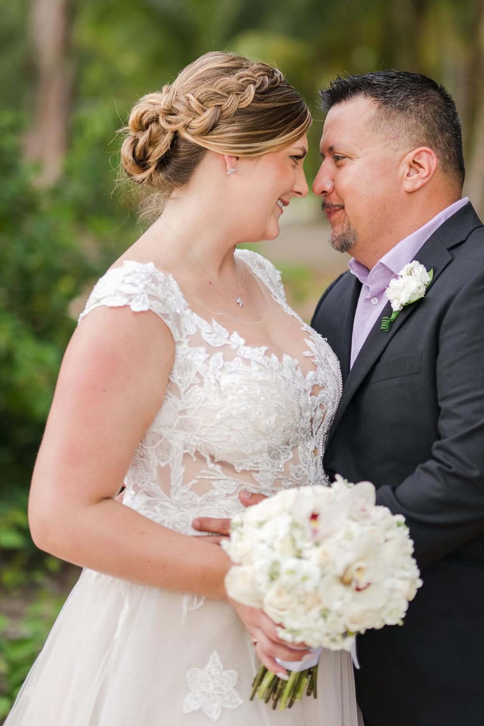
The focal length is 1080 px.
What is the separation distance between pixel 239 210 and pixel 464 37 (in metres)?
19.7

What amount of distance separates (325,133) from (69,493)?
1.15 metres

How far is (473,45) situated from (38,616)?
47.9ft

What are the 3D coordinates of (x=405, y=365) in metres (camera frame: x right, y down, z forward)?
(0.36, 0.01, 2.38)

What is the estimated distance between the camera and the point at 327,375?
2.52 meters

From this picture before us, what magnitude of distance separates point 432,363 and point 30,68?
12.5 metres

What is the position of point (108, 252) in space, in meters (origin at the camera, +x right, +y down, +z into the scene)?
(-0.79, -0.65, 6.38)

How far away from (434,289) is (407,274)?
0.08 metres

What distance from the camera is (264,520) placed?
1947 millimetres

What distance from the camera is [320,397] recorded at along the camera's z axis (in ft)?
8.11

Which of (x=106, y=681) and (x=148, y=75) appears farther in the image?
(x=148, y=75)

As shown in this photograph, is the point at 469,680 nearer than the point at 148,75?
Yes

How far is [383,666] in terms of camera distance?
2466mm

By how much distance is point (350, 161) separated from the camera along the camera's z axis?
2.60 meters

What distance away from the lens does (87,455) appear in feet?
6.76

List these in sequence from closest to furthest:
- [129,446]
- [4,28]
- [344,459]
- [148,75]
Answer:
1. [129,446]
2. [344,459]
3. [4,28]
4. [148,75]

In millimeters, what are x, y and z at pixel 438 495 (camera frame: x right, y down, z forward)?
(395, 266, 2178)

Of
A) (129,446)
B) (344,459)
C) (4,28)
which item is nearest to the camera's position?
(129,446)

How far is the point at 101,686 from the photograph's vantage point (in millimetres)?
2307

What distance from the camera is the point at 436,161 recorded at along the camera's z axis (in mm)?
2539

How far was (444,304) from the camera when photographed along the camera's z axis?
91.6 inches

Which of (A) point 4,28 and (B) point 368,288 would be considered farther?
(A) point 4,28

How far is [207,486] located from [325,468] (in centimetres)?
37
